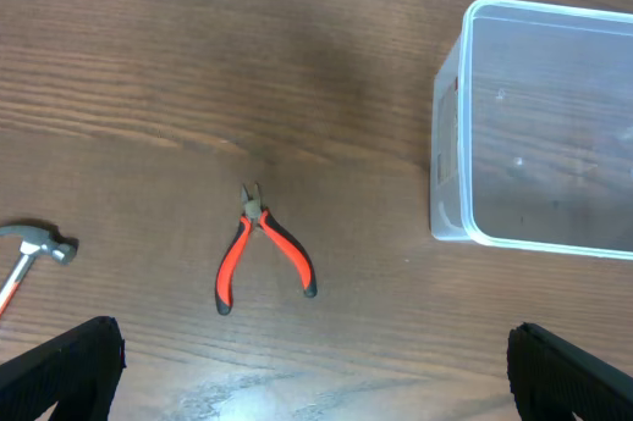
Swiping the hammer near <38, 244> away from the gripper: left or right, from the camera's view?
left
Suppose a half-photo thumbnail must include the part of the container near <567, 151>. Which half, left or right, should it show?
right
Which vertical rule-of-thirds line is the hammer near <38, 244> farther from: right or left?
right
